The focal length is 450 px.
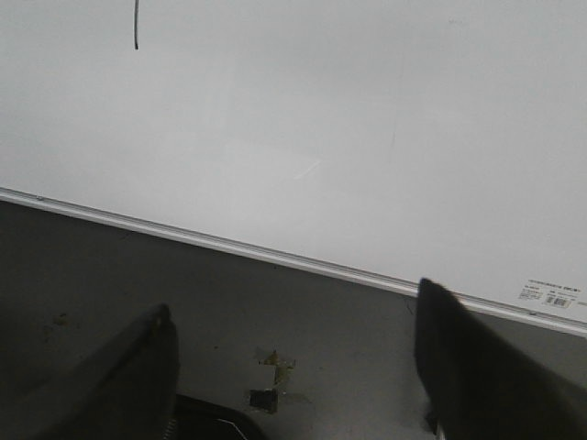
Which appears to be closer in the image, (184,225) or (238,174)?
(238,174)

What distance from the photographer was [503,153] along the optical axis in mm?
359

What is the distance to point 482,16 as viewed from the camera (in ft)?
1.01

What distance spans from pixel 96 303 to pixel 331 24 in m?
1.02

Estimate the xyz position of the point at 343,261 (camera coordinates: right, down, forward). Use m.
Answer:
(0.053, 0.053, 0.457)

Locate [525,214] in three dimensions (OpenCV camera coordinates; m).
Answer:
(0.198, 0.004, 0.386)

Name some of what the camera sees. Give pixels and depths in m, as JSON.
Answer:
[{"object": "small sticker", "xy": [550, 295], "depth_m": 0.428}, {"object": "dark desk", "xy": [138, 266], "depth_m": 1.159}]

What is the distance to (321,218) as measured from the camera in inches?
17.09

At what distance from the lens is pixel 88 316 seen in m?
1.12

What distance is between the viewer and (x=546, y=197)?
0.37 meters

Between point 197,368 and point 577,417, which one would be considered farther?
point 197,368

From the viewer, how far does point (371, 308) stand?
112.8 centimetres

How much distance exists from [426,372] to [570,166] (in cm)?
31.6

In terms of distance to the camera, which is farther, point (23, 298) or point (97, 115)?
point (23, 298)

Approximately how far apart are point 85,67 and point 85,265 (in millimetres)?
879

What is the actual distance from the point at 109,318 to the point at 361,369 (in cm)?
62.7

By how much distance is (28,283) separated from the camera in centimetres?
114.5

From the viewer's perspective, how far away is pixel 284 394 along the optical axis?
3.495ft
